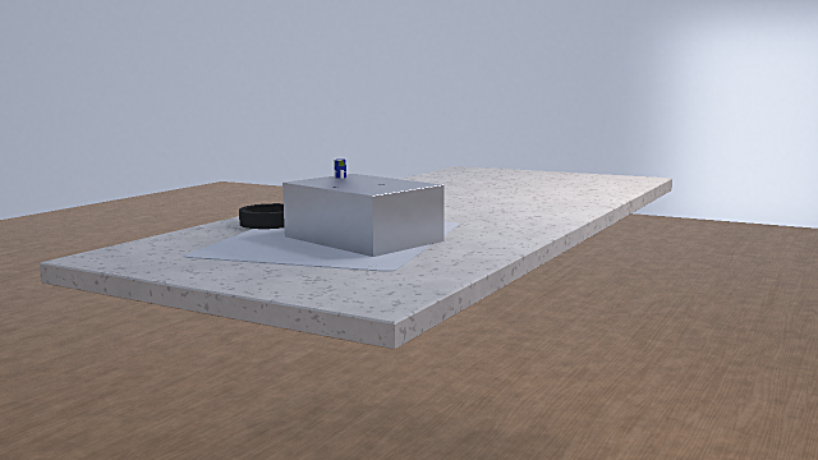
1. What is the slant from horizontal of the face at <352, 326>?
Around 90 degrees
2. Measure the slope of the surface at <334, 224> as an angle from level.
Around 90 degrees
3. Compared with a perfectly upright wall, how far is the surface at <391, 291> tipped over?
Around 90 degrees
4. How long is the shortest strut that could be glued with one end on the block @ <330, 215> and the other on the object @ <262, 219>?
Around 5.6 centimeters
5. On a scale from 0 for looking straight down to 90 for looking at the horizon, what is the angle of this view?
Around 79 degrees
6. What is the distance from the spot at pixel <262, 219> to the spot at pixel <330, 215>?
Around 18.2 centimeters
